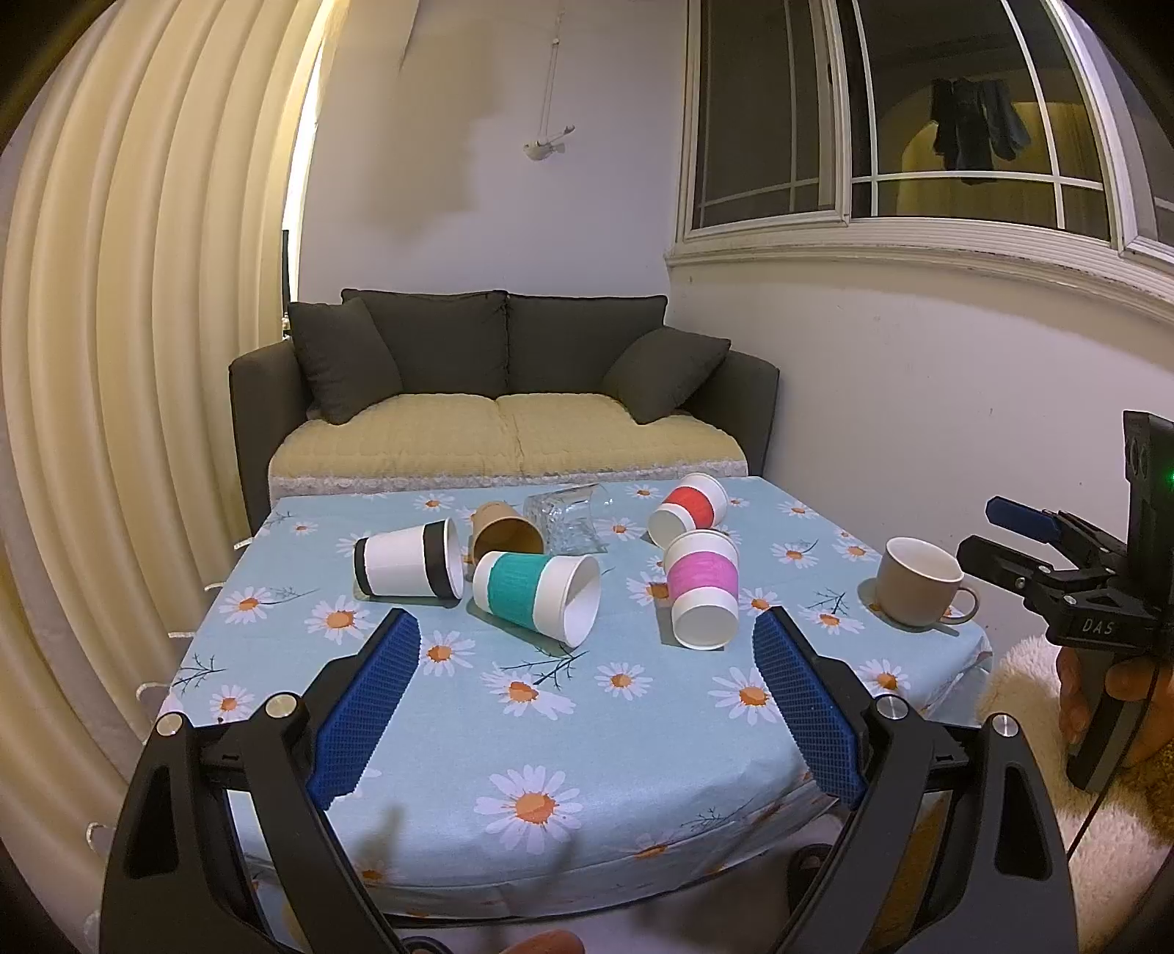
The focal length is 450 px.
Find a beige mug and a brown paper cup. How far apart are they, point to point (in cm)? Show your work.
Beige mug: pixel (919, 577), depth ~ 35.4 cm
Brown paper cup: pixel (499, 528), depth ~ 42.0 cm
Gap across the image ~ 41.1 cm
Depth gap = 42.0 - 35.4 = 6.6 cm
Total distance = sqrt(gap across the image**2 + depth gap**2) = sqrt(41.1**2 + 6.6**2) = 41.6 cm
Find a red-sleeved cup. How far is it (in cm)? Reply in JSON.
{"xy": [698, 501], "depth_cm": 51.9}
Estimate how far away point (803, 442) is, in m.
1.048
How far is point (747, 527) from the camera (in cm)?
59.2
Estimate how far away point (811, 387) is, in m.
0.999
